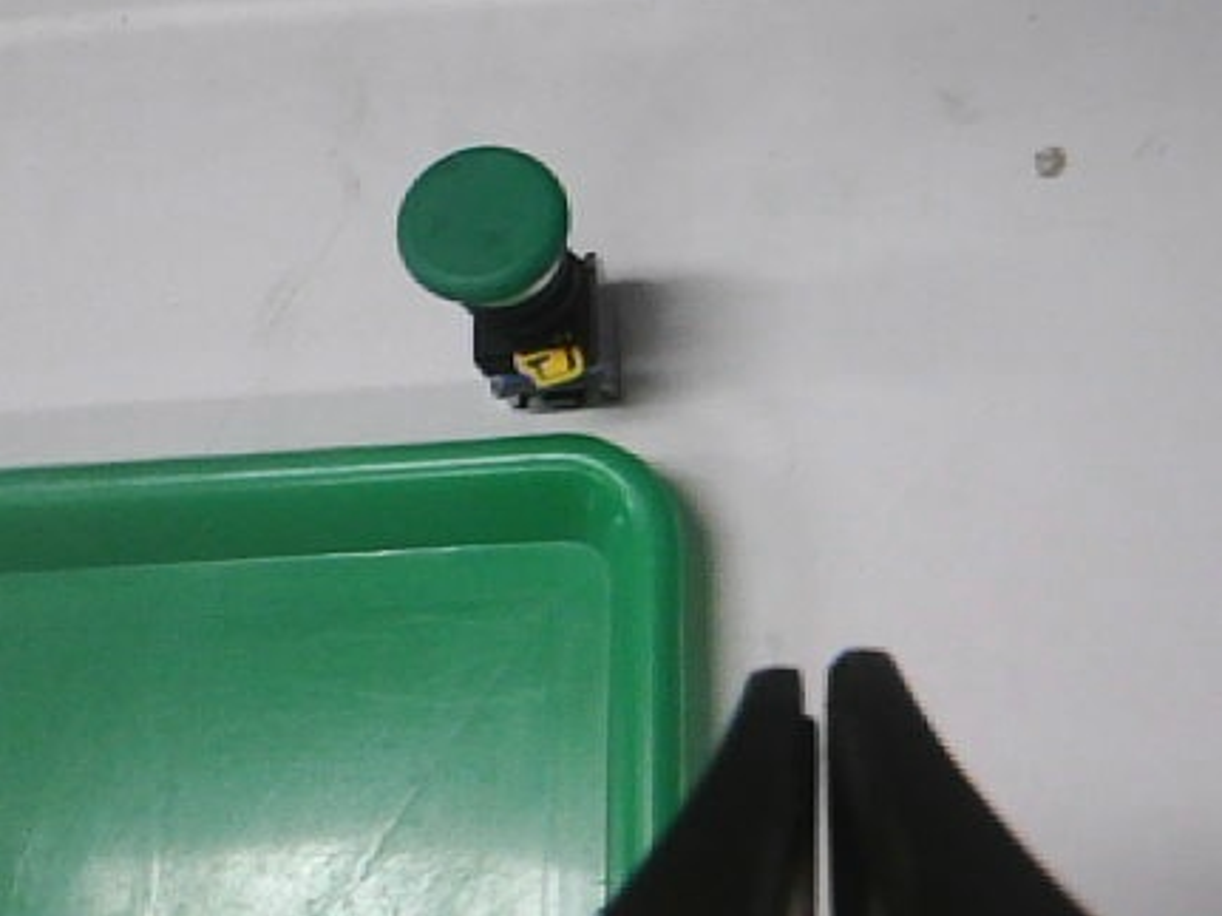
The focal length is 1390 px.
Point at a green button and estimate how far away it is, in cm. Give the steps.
Pixel: (483, 219)
Endpoints: (398, 226), (568, 226)
Apparent span = 568 - 398 = 170 px
Real span: about 3.7 cm
Distance from the camera = focal length * real span / apparent span = 1390 * 3.7 / 170 = 30.3 cm
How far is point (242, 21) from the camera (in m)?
0.425
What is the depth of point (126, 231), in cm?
39.9
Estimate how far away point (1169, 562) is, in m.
0.342
